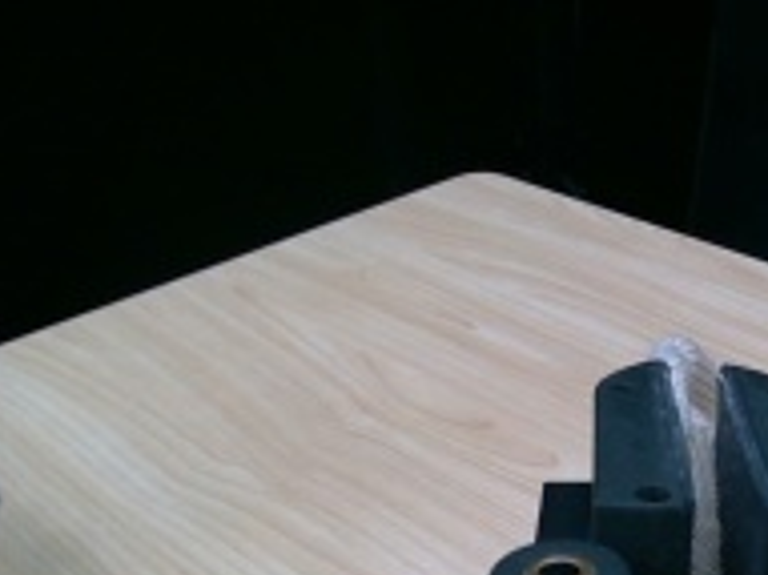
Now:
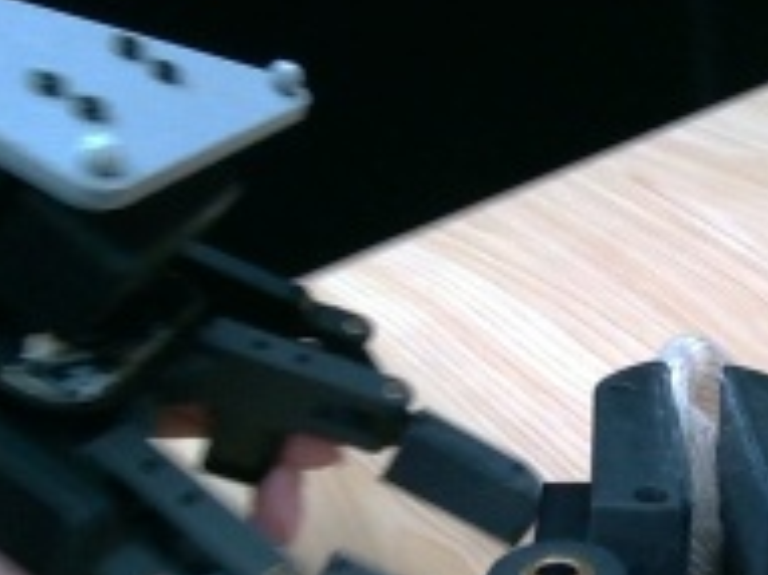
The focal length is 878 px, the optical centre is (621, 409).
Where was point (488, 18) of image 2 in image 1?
[153, 113]
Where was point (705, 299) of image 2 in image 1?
[274, 407]
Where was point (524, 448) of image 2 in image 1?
[61, 561]
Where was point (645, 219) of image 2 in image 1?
[237, 330]
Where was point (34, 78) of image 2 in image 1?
out of view
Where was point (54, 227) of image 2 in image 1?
out of view
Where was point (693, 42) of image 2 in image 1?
[380, 141]
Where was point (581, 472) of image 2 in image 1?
out of view
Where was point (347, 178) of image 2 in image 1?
out of view
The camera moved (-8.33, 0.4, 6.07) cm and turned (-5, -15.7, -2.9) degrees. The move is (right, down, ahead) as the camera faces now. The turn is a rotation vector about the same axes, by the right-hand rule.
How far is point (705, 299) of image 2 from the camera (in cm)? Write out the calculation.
Match in image 1: (274, 407)
Lens distortion: small
Corrected for the turn = (274, 407) rotated by (5, 15.7, 2.9) degrees = (532, 322)
Shift in x = 532 - 705 = -173 px
Pixels from centre = 532 - 621 = -89 px
Depth = (focal length * move right - pixels from centre * move ahead) / shift = (878 * (-8.33) - (-89) * 6.07) / (-173) = (-7313.74 - (-540.23)) / (-173) = -6773.51 / (-173) = 39.2 cm
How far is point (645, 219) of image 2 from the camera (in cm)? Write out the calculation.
Match in image 1: (237, 330)
Lens distortion: small
Corrected for the turn = (237, 330) rotated by (5, 15.7, 2.9) degrees = (502, 248)
Shift in x = 502 - 645 = -143 px
Pixels from centre = 502 - 621 = -119 px
Depth = (focal length * move right - pixels from centre * move ahead) / shift = (878 * (-8.33) - (-119) * 6.07) / (-143) = (-7313.74 - (-722.33)) / (-143) = -6591.41 / (-143) = 46.1 cm
